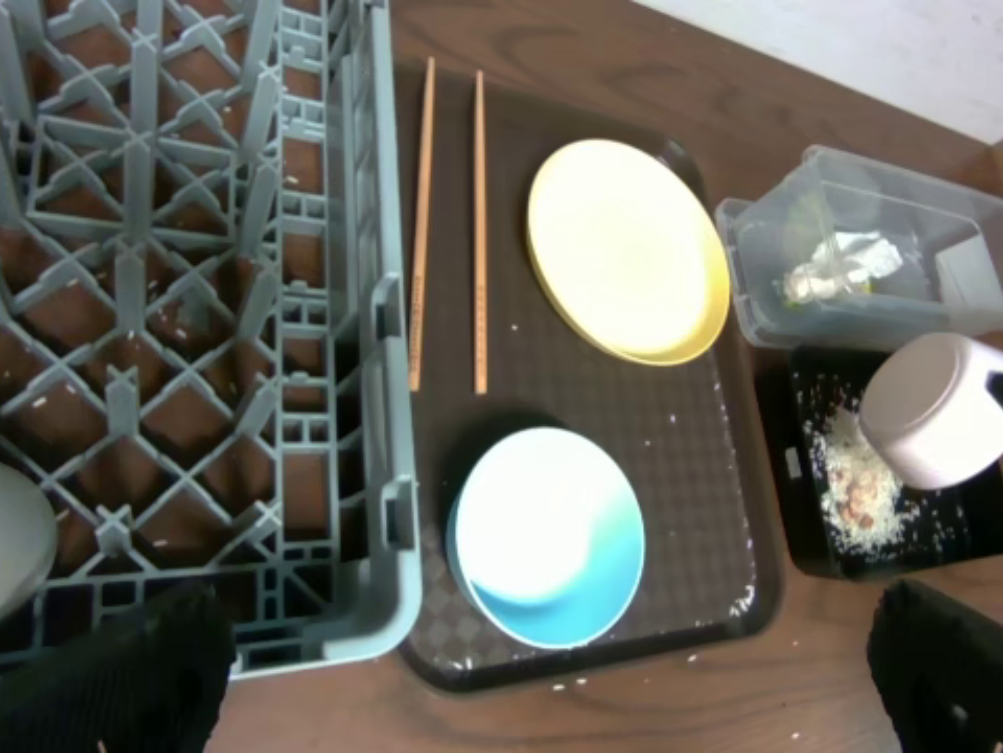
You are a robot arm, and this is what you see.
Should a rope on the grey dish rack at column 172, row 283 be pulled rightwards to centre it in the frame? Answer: yes
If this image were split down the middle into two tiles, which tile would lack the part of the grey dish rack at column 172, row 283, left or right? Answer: right
